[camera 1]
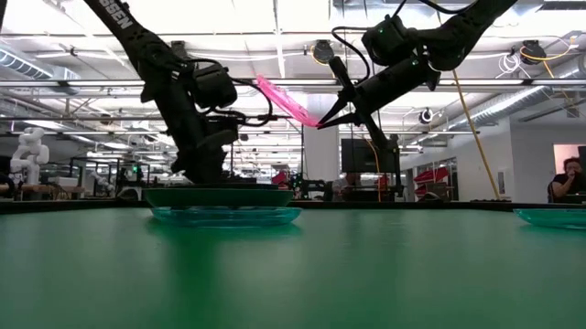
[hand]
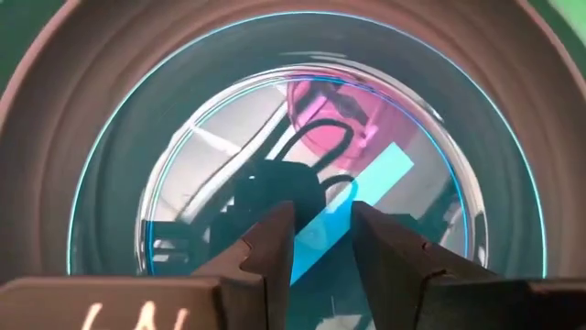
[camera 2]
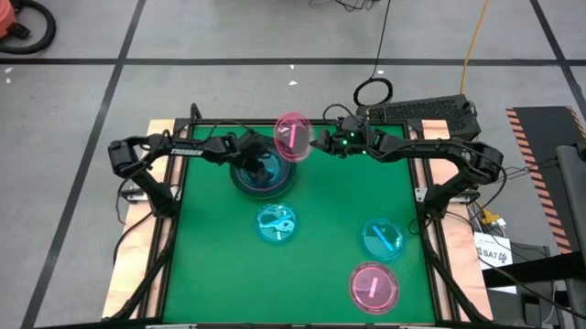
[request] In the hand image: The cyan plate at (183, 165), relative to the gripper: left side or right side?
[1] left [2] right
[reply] 1
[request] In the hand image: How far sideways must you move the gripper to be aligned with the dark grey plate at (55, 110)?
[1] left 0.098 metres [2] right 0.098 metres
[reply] 1
